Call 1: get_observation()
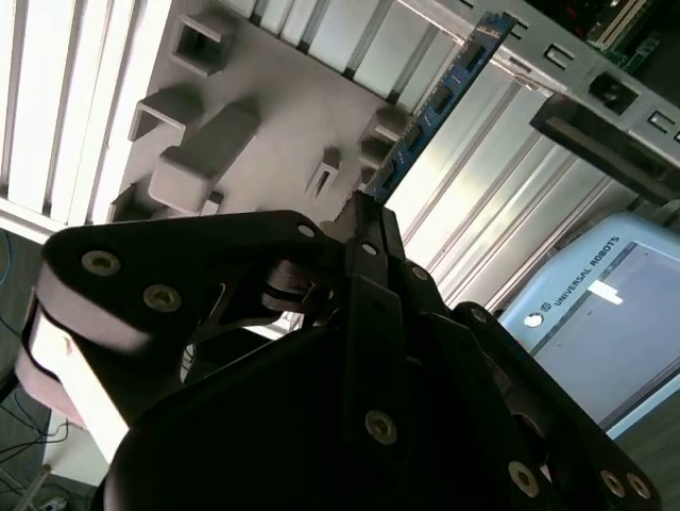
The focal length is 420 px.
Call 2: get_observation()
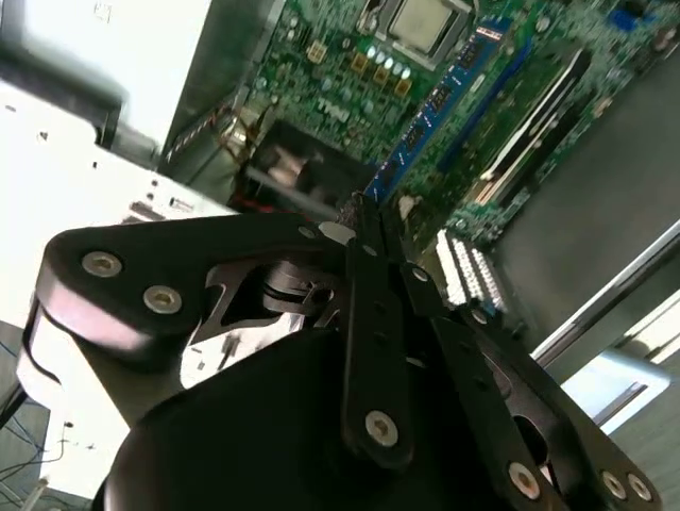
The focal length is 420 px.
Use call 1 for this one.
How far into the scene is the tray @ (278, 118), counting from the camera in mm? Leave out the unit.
340
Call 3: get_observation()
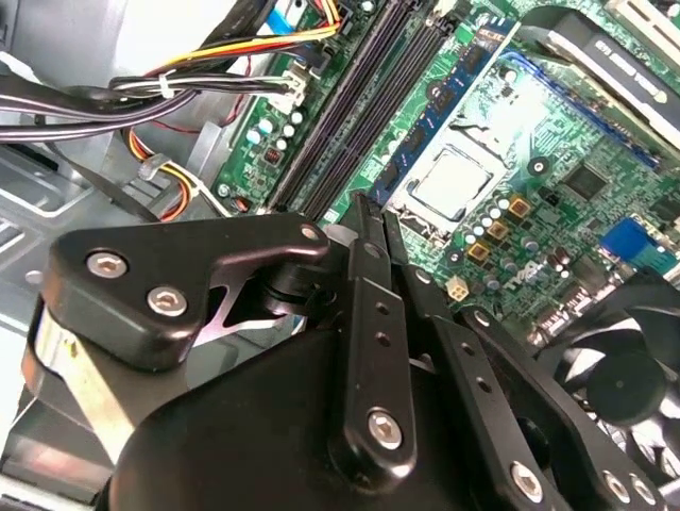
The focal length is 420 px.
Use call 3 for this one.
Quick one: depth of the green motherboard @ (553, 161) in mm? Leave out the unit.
242
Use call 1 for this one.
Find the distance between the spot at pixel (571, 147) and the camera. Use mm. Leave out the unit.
212
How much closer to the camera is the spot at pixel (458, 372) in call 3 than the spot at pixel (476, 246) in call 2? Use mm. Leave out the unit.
297
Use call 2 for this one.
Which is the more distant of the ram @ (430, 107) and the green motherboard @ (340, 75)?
green motherboard
